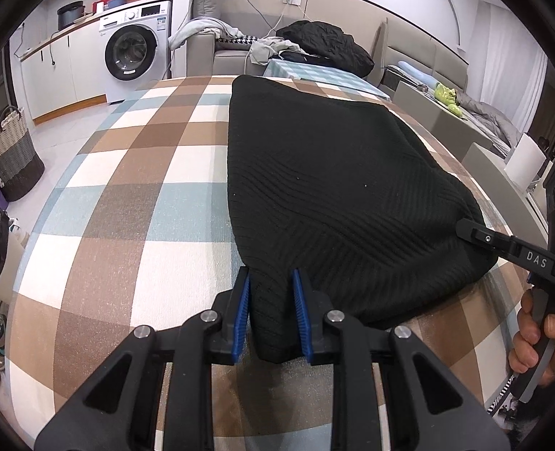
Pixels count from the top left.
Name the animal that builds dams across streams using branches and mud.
The beaver.

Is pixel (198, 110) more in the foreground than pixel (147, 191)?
No.

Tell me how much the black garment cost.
I can't tell from the photo.

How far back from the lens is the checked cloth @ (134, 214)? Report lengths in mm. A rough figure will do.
168 millimeters.

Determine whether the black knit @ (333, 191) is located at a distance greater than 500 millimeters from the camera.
No.

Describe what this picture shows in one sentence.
A black garment is spread on a brown, white and pale blue checked surface in front of a gripper, with a white washing machine, a sofa and piles of fabric in the background.

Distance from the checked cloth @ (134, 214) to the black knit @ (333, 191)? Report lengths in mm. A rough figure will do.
182 millimeters.

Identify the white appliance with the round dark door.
It is a front-loading washing machine.

